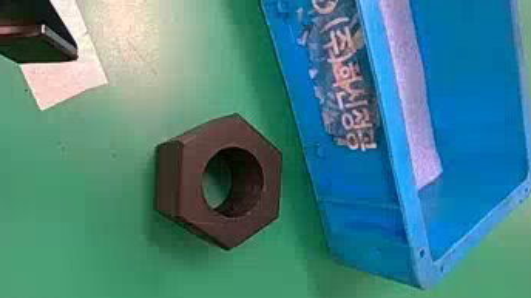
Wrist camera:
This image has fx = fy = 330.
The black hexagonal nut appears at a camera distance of 0.24 m.
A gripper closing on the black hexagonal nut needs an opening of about 0.09 m.
